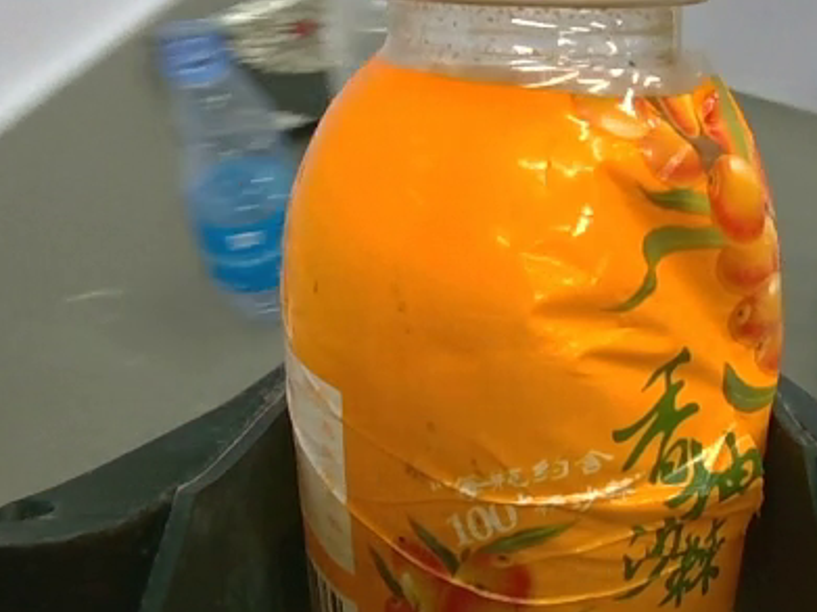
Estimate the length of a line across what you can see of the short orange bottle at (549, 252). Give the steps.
True size ≈ 5.6 cm
Opposite edges: (285, 252), (778, 252)
Size in the image = 778 - 285 = 493 px
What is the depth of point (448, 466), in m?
0.082
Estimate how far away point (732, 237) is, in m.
0.086
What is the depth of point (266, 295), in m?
0.533
